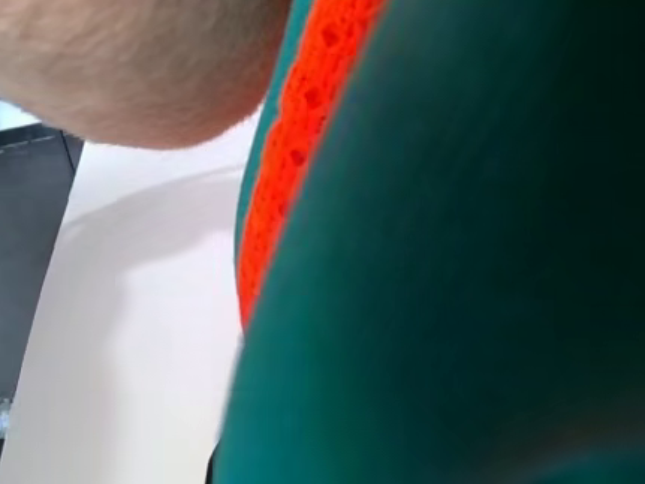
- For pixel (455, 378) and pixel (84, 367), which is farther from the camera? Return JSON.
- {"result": "pixel (84, 367)"}
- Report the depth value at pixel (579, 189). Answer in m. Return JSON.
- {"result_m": 0.055}
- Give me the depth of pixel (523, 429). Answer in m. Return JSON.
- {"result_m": 0.066}
